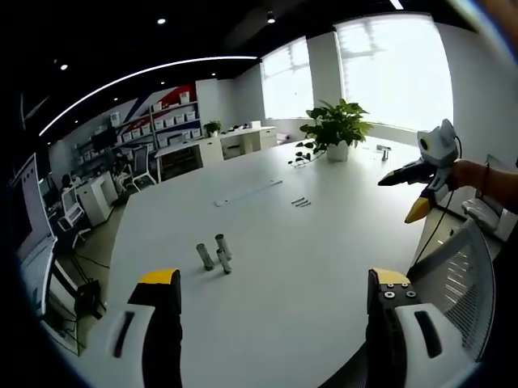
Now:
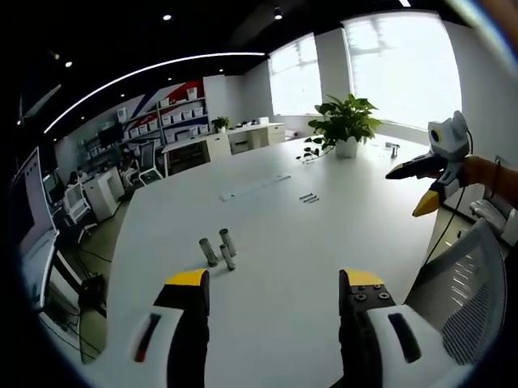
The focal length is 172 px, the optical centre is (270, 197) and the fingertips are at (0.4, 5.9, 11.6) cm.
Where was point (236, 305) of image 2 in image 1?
[233, 306]
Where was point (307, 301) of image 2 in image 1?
[302, 301]
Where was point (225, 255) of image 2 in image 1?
[222, 259]
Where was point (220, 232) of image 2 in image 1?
[216, 237]
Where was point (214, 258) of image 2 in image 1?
[211, 262]
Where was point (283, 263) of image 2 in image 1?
[277, 266]
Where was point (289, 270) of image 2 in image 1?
[283, 272]
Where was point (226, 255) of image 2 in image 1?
[222, 259]
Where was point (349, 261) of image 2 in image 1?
[343, 262]
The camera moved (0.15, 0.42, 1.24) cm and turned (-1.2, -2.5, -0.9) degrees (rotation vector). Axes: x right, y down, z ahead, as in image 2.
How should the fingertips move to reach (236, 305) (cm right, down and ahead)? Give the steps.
Same point in image 1: (233, 306)
Lens distortion: too large to triangulate
Depth by eye ≈ 24.6 cm
Right of the camera ≈ -5.8 cm
Down from the camera ≈ 18.4 cm
From the fingertips = (right, down, depth) − fingertips = (-5.8, 18.4, 24.6) − (0.4, 5.9, 11.6) = (-6.2, 12.5, 13.0) cm
Would closing now pinch that exact spot? no
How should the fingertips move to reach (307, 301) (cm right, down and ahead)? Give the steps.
Same point in image 1: (302, 301)
Lens distortion: too large to triangulate
Depth by eye ≈ 24.2 cm
Right of the camera ≈ 6.0 cm
Down from the camera ≈ 17.3 cm
From the fingertips = (right, down, depth) − fingertips = (6.0, 17.3, 24.2) − (0.4, 5.9, 11.6) = (5.6, 11.4, 12.6) cm
Would closing now pinch that exact spot? no
